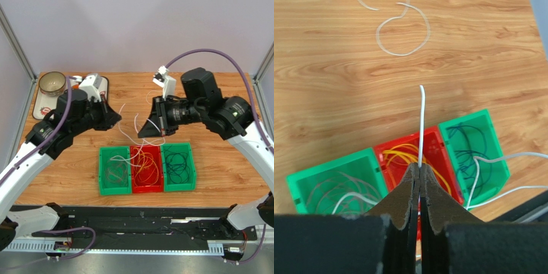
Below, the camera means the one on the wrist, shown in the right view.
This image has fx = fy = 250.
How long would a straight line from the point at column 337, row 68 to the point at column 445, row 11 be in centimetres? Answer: around 29.9 cm
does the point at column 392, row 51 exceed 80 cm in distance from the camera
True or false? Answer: false
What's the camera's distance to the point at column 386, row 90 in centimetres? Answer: around 47.8 cm
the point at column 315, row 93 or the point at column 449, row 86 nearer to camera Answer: the point at column 315, row 93
